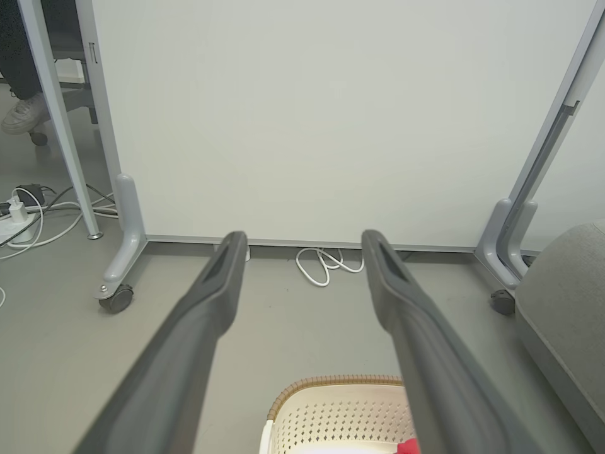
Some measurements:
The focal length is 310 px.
**Q: distance between the point at (499, 143) and the basket at (339, 403)?
A. 0.664 metres
B. 0.316 metres**
A

**The point at (499, 143) and the basket at (339, 403): which is further from the camera?
A. the basket at (339, 403)
B. the point at (499, 143)**
B

**What's the z-distance of the point at (35, 321) from the camera?
A. 1.196 metres
B. 0.190 metres
C. 0.350 metres
D. 0.647 metres**
D

